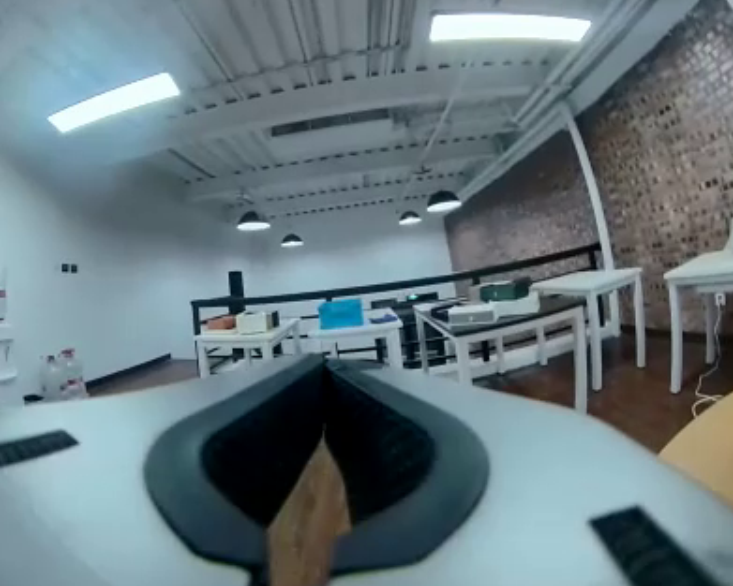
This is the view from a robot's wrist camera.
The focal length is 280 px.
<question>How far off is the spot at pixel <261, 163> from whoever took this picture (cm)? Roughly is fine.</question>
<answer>388 centimeters</answer>
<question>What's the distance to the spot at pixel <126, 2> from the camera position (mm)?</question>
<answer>763 millimeters</answer>
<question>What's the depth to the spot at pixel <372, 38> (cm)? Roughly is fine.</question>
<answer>169 centimeters</answer>
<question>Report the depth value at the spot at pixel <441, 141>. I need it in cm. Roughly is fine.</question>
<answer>402 centimeters</answer>
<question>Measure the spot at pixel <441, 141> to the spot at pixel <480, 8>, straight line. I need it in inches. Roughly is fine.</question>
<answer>102 inches</answer>
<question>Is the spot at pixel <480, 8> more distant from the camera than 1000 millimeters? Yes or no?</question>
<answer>Yes</answer>
